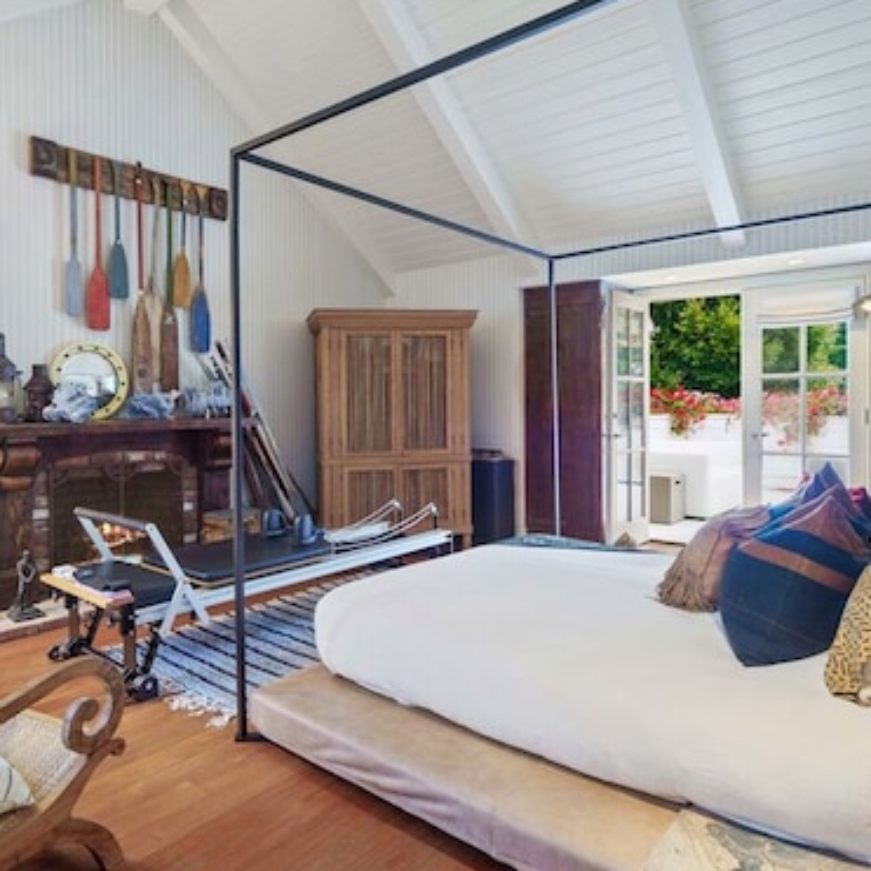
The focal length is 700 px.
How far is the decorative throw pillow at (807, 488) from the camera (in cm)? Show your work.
Opposite edges: (768, 512), (840, 475)
Physical span: about 25.8 cm
Apparent span = sqrt((840 - 768)^2 + (512 - 475)^2) = 81 px
Distance from the camera = focal length * physical span / apparent span = 700 * 25.8 / 81 = 223.0 cm
